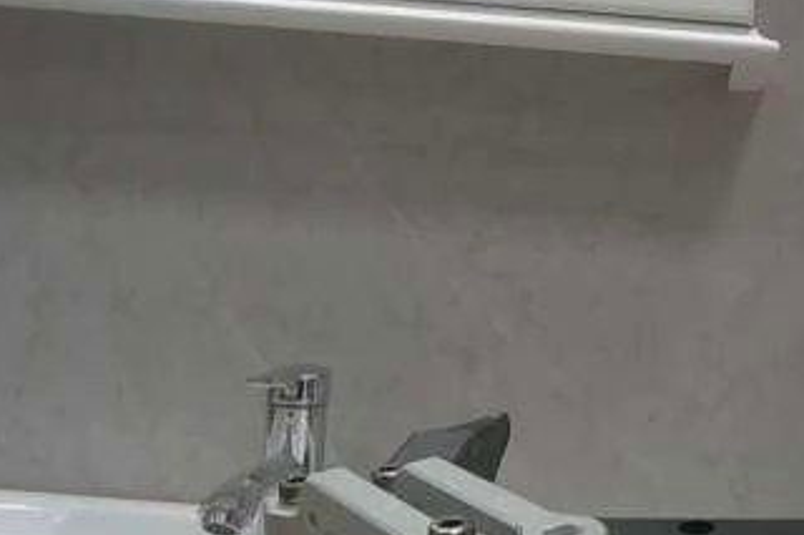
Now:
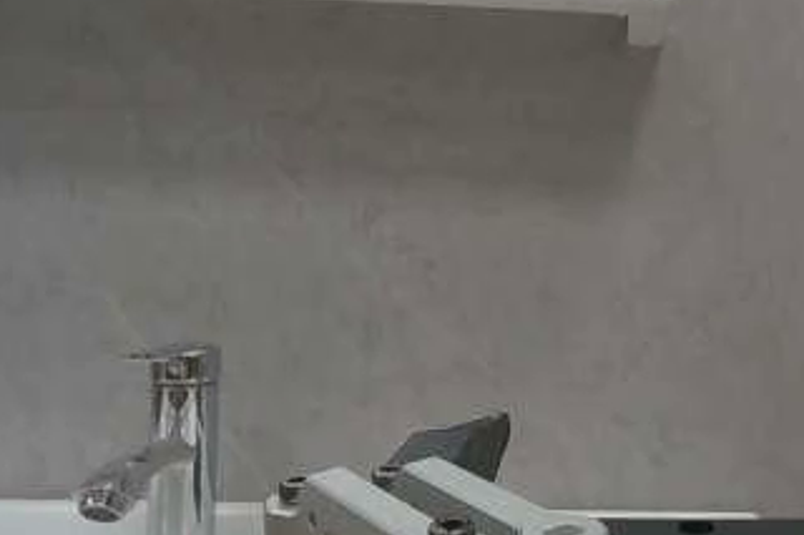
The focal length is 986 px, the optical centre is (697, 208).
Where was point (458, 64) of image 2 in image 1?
[564, 102]
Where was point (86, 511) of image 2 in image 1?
[208, 526]
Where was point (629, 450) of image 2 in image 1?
[715, 487]
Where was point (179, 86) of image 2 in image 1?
[300, 116]
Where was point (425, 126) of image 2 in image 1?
[530, 162]
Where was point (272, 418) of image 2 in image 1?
[375, 437]
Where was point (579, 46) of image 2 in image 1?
[681, 88]
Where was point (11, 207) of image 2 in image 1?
[143, 225]
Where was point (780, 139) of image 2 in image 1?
out of view
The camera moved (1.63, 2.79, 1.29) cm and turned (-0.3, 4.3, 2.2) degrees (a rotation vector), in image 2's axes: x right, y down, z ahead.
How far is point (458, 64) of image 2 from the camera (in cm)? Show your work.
In image 1: (564, 102)
Lens distortion: small
With the camera's turn undone = (564, 102) rotated by (0.3, -4.3, -2.2) degrees = (484, 102)
Shift in y = 102 - 64 = 38 px
Pixels from centre = 102 - 208 = -106 px
Depth = (focal length * move down - pixels from centre * move ahead) / shift = (986 * 2.79 - (-106) * 1.29) / 38 = (2750.94 - (-136.74)) / 38 = 2887.68 / 38 = 76.0 cm
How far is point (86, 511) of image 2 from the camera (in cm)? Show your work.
In image 1: (208, 526)
Lens distortion: small
With the camera's turn undone = (208, 526) rotated by (0.3, -4.3, -2.2) degrees = (126, 554)
Shift in y = 554 - 511 = 43 px
Pixels from centre = 554 - 208 = 346 px
Depth = (focal length * move down - pixels from centre * move ahead) / shift = (986 * 2.79 - 346 * 1.29) / 43 = (2750.94 - 446.34) / 43 = 2304.6 / 43 = 53.6 cm
